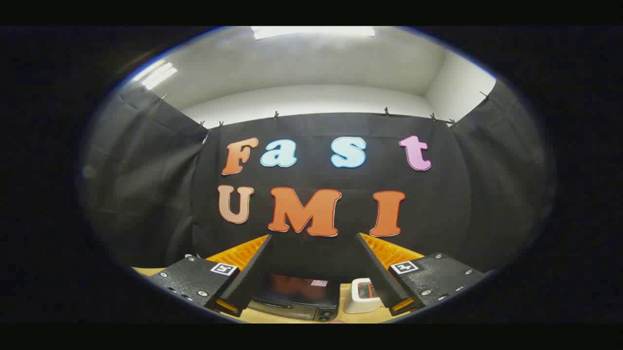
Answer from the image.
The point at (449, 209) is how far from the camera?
655 mm

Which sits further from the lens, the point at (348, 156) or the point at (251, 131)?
The point at (251, 131)

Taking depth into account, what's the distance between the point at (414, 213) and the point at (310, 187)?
572 mm

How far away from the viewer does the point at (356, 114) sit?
917 mm

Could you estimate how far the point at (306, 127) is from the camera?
945 mm

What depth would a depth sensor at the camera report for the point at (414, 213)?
688 mm

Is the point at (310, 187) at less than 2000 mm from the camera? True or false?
True

